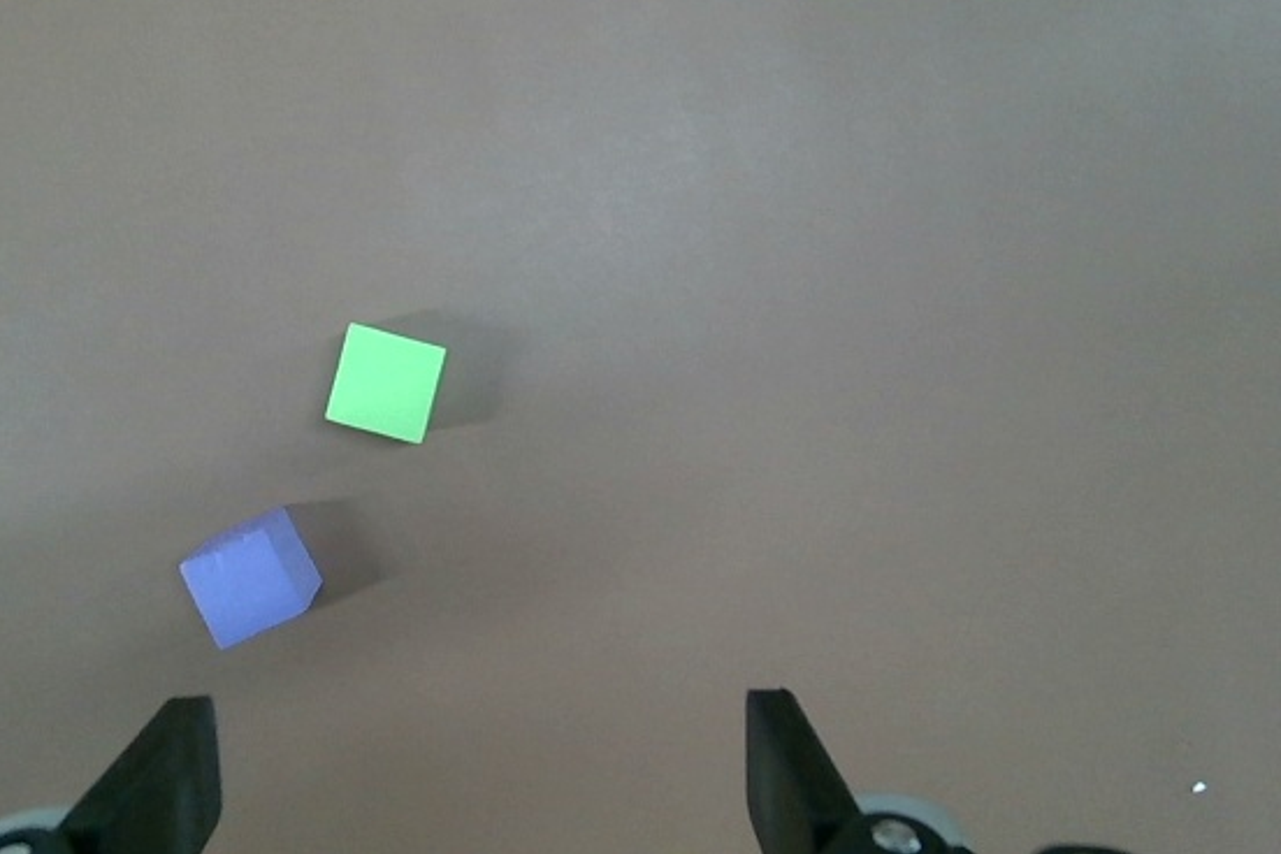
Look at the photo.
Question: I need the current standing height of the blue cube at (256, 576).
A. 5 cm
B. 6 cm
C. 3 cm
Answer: B

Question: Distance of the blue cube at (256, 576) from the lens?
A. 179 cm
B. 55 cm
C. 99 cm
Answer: B

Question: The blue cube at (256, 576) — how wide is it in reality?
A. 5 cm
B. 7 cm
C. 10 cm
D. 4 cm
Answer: B

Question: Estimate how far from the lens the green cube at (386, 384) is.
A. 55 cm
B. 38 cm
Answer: A

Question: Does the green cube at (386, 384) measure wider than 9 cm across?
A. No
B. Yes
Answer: A

